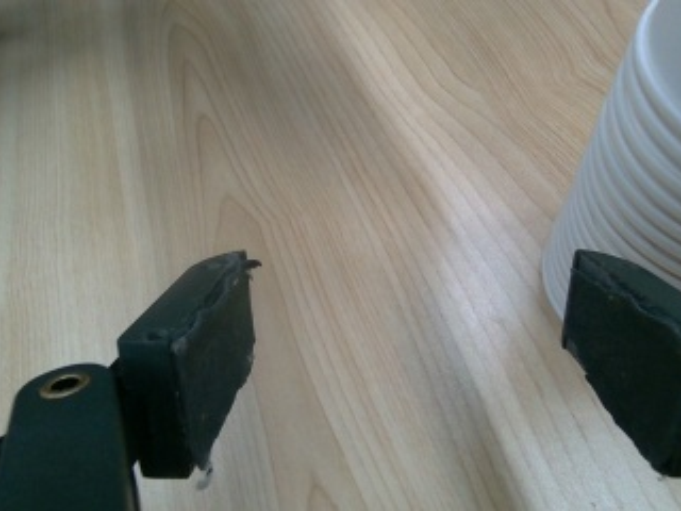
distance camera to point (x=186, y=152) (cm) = 23.4
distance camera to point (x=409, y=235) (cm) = 18.9
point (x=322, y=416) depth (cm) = 15.9
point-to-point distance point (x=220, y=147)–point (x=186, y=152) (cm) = 1.7
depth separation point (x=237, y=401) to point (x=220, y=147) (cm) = 6.5
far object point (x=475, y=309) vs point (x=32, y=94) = point (x=32, y=94)
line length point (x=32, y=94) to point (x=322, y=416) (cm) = 25.6
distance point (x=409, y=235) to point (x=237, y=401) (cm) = 9.1
